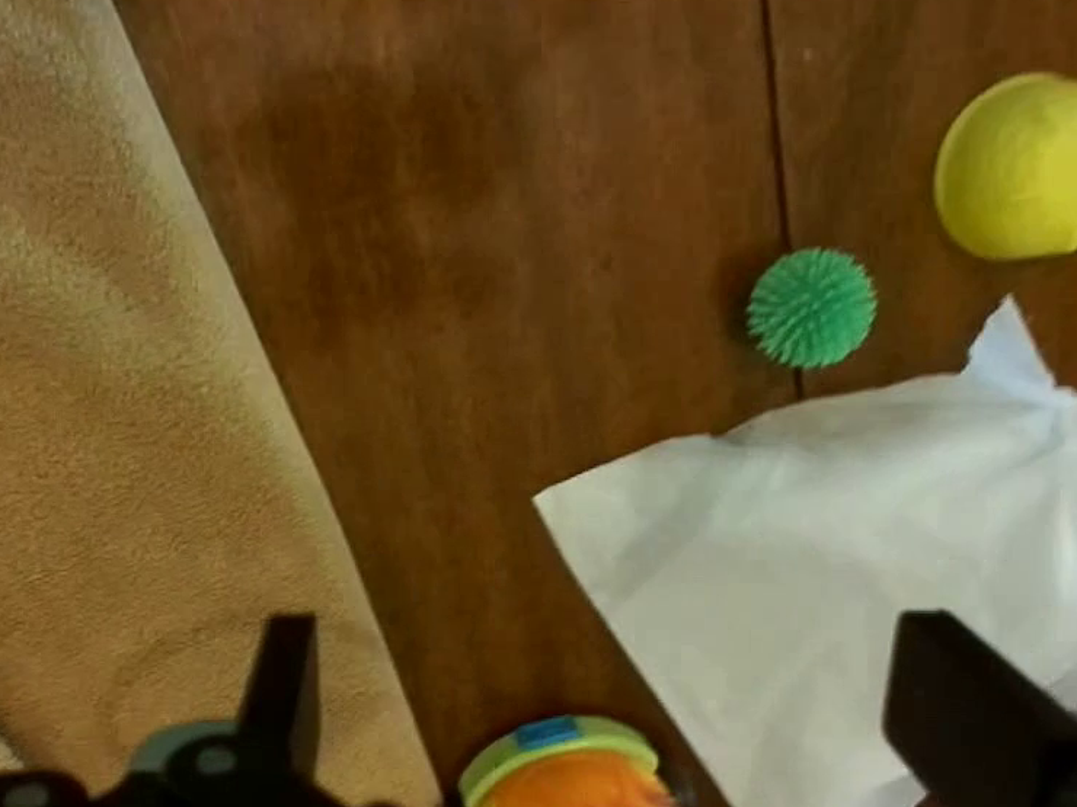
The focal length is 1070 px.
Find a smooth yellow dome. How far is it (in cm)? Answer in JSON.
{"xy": [1039, 169], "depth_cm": 33.7}
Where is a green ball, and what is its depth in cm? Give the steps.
Position in the image: (811, 310)
Opposite edges: (747, 308), (876, 308)
Size in the image = 876 − 747 = 129 px
Actual size ≈ 4.1 cm
Depth = focal length × actual size / size in the image = 1070 × 4.1 / 129 = 34.0 cm
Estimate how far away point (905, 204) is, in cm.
36.0
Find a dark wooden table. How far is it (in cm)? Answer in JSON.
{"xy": [403, 268], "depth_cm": 35.2}
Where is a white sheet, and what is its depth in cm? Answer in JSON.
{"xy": [825, 545], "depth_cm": 37.7}
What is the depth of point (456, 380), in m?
0.365
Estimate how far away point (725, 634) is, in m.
0.397
